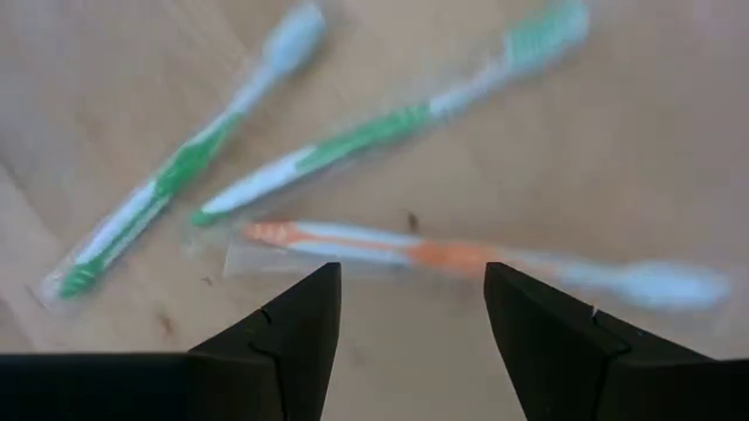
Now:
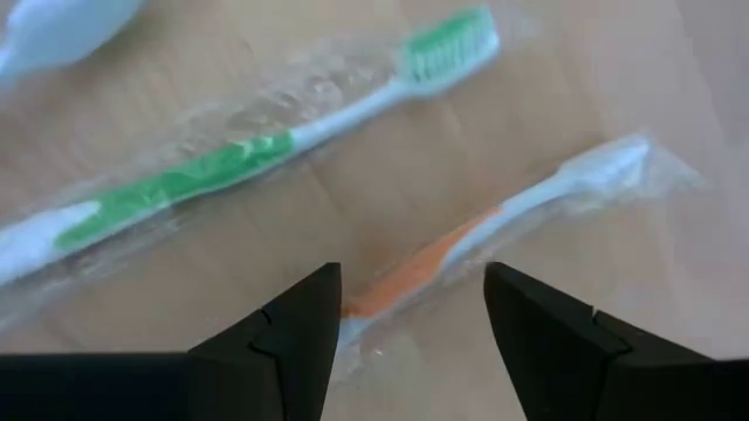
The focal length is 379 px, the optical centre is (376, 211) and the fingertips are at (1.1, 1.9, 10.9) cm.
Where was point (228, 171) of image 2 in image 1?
[387, 130]
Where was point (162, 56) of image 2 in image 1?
[339, 63]
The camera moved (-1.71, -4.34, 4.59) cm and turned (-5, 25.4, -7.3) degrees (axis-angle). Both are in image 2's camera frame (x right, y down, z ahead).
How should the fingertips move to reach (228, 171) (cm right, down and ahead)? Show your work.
Same point in image 1: (387, 130)
Lens distortion: small
Corrected for the turn = (387, 130) rotated by (5, -25.4, 7.3) degrees = (222, 76)
Disparity in y = 76 - 171 = -95 px
Pixels from centre = 76 - 211 = -135 px
Depth = (focal length × move down - pixels from centre × move ahead) / disparity = (379 × (-4.34) - (-135) × 4.59) / (-95) = (-1644.86 - (-619.65)) / (-95) = -1025.21 / (-95) = 10.8 cm
Right of the camera = (x - centre x) × depth / focal length = (228 - 376) × 10.8 / 379 = -4.2 cm
Down from the camera = (y - centre y) × depth / focal length = (171 - 211) × 10.8 / 379 = -1.1 cm
From the fingertips = (right, down, depth) - fingertips = (-4.2, -1.1, 10.8) - (1.1, 1.9, 10.9) = (-5.3, -3.0, -0.1) cm
Between the fingers? no
